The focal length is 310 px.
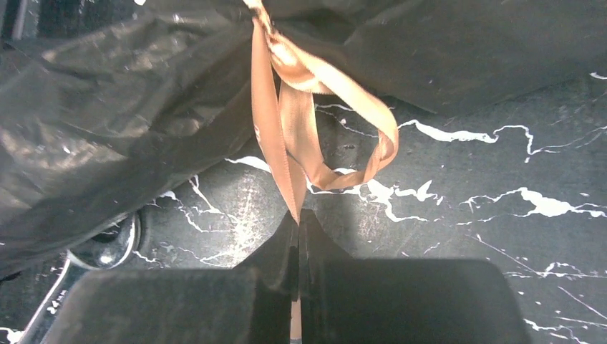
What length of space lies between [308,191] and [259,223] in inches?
1.46

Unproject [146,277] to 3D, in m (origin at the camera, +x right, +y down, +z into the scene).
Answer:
(-0.018, 0.012, 0.036)

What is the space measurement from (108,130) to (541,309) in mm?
239

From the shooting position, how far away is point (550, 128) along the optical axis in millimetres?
181

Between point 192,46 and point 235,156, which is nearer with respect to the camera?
point 192,46

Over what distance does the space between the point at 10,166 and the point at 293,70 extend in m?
0.119

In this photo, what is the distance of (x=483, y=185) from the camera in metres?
0.182

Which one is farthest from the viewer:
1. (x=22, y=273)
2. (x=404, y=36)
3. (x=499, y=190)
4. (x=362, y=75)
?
(x=22, y=273)

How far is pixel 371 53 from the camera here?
121 millimetres

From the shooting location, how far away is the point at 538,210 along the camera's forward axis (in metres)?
0.179

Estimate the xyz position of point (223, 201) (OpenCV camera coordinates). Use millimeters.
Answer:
(-51, 17, 197)

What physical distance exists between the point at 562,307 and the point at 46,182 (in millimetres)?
265

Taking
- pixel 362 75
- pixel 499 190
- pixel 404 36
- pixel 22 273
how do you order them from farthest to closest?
pixel 22 273, pixel 499 190, pixel 362 75, pixel 404 36

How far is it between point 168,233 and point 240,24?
0.134 metres

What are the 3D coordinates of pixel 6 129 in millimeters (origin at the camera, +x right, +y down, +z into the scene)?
(-111, -17, 115)

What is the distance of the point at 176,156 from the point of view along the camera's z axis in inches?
5.46

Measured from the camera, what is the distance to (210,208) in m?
0.198

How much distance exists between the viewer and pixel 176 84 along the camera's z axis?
0.127m

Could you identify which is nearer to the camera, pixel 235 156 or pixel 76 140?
pixel 76 140

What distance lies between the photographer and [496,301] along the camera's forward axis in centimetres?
3.4

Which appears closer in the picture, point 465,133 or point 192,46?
point 192,46

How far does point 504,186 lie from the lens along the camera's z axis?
0.181 metres

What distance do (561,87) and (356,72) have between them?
0.138 m
